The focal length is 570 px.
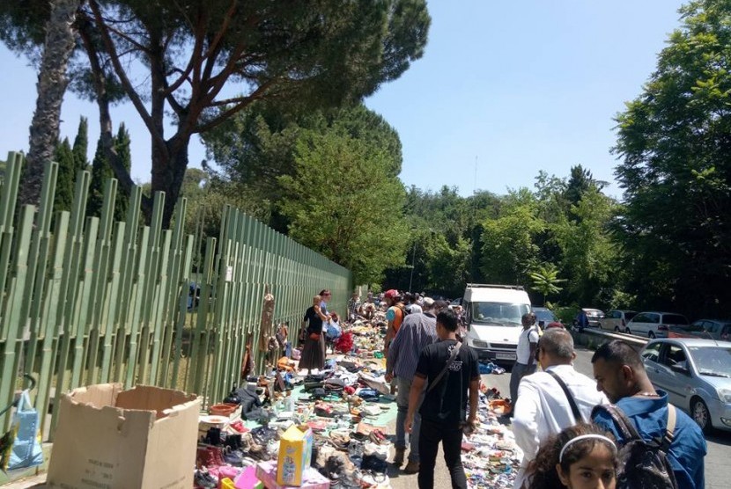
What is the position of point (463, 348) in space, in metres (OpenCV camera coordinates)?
(0.92, 0.98, 5.37)

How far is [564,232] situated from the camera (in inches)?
1912

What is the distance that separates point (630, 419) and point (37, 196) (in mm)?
8668

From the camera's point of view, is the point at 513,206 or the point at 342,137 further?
the point at 513,206

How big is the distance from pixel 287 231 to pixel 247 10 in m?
17.1

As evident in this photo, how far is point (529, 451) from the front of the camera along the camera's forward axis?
128 inches

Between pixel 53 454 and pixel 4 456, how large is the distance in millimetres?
1231

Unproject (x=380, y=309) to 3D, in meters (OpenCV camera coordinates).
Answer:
(0.89, 3.74, 33.16)

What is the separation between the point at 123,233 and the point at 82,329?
98 cm

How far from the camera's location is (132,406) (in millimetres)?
4148

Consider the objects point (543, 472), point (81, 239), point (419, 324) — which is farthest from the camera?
point (419, 324)

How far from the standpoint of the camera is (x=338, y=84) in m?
16.3

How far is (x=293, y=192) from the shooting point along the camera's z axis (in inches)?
1053

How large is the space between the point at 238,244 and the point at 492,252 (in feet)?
154

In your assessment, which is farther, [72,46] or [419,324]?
[72,46]

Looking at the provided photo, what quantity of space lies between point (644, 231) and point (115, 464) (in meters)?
34.4

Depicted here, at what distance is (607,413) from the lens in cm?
268

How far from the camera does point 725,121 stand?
27.6 m

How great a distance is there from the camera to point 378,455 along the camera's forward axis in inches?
265

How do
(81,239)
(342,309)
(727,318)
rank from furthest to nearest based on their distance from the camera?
(727,318)
(342,309)
(81,239)

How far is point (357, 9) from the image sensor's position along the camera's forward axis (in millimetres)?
15555

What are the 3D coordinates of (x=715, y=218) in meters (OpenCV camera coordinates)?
(17.91, -1.33, 29.38)

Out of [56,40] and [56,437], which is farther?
[56,40]
